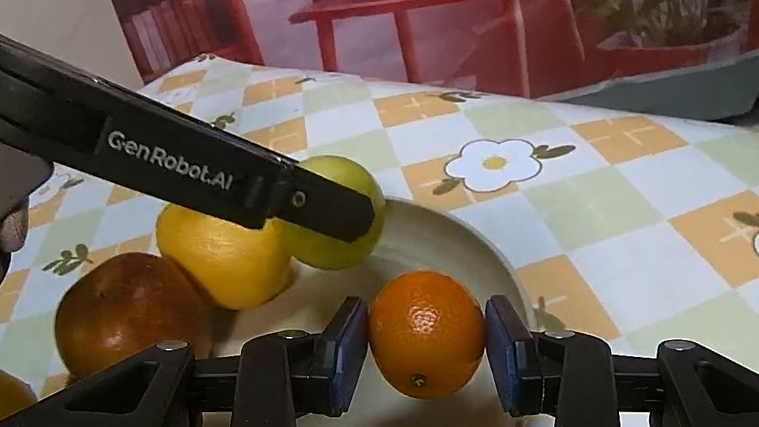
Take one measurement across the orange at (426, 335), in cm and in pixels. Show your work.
Actual size ~ 3.5 cm
Edge pixels: (426, 270), (426, 400)
Size in the image = 400 - 270 = 130 px
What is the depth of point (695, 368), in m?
0.081
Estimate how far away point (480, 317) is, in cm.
14.1
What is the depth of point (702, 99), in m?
1.035
